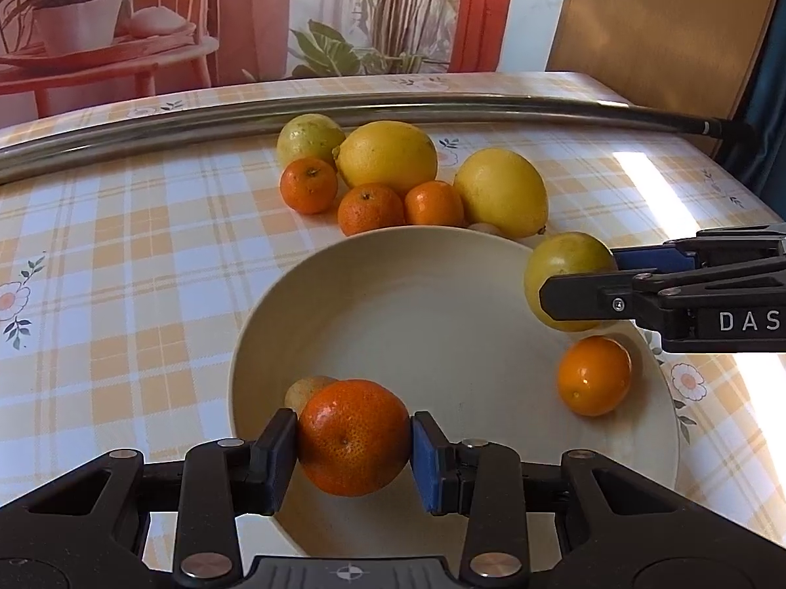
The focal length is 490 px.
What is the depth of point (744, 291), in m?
0.111
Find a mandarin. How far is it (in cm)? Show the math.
Position in the image: (353, 428)
Endpoints: (354, 379), (354, 496)
Size in the image = 496 - 379 = 117 px
True size ≈ 3.6 cm
Distance = focal length · true size / size in the image = 490 · 3.6 / 117 = 15.1 cm
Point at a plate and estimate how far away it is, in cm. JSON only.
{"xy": [423, 312], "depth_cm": 24.6}
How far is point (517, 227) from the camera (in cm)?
27.3
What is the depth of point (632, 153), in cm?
43.1
